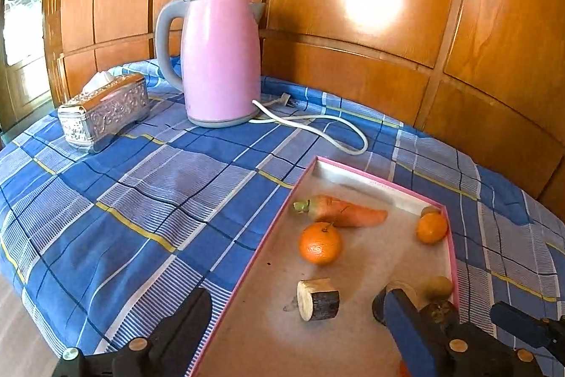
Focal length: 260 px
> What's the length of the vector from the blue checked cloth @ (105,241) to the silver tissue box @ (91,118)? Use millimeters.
250
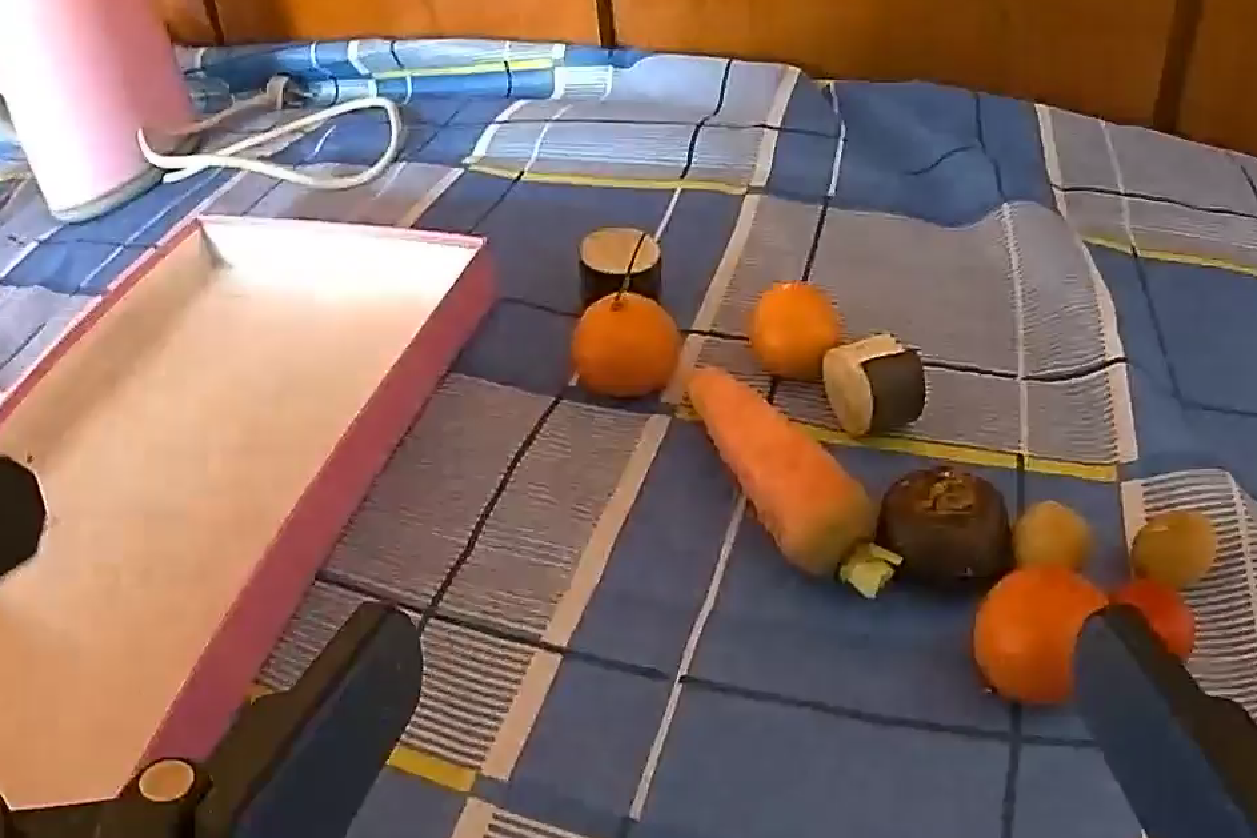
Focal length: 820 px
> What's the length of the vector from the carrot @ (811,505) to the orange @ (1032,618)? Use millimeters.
62
